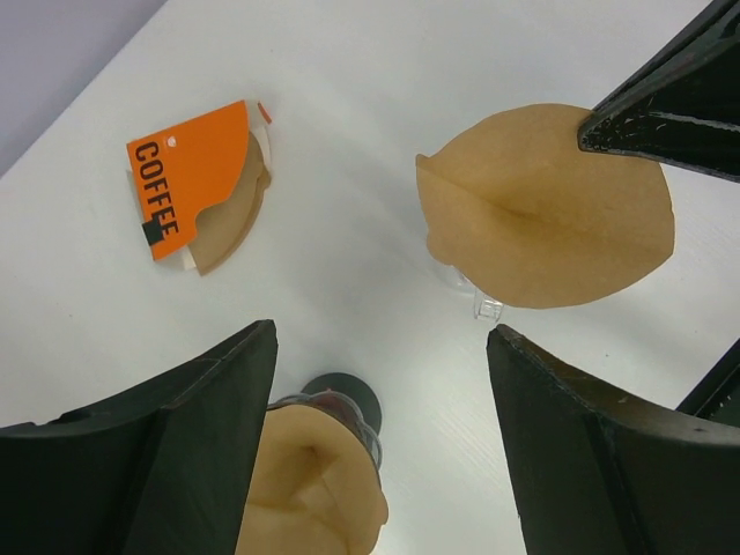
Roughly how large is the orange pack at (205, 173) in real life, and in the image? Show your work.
True span ~ 13.3 cm
Edges: (186, 122), (234, 248)
Span in the image = sqrt((234 - 186)**2 + (248 - 122)**2) = 135 px
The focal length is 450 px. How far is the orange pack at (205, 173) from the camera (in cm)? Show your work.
Distance = focal length * true span / span in the image = 450 * 13.3 / 135 = 44.3 cm
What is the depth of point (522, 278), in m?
0.216
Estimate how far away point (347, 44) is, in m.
0.493
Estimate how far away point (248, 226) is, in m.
0.479
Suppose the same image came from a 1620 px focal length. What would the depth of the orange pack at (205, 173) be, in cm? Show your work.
Distance = focal length * true span / span in the image = 1620 * 13.3 / 135 = 159.6 cm
